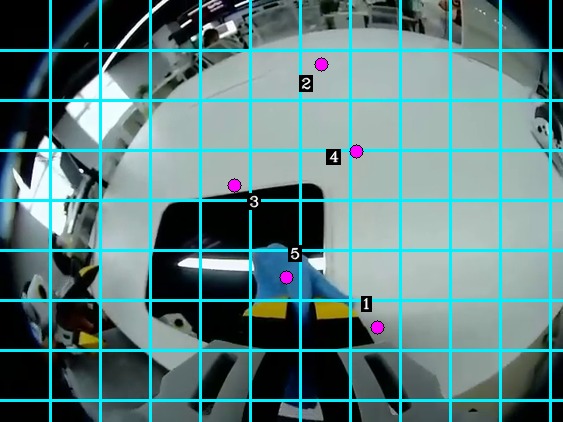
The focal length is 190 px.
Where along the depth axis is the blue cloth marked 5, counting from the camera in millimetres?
112
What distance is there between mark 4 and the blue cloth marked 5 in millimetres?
147
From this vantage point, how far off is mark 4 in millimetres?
182
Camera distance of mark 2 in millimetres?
314
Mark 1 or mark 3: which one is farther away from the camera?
mark 3
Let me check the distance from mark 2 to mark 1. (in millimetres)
473
